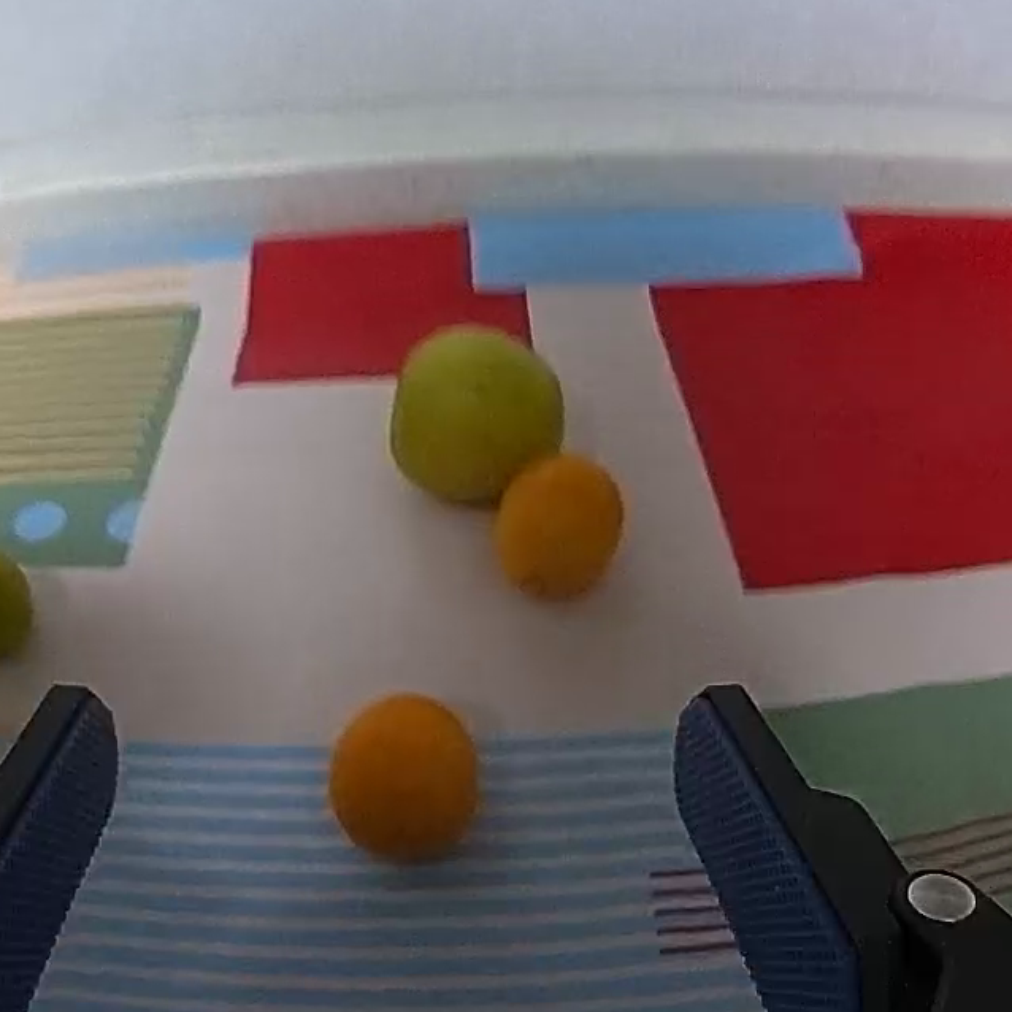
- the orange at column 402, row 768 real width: 3 cm
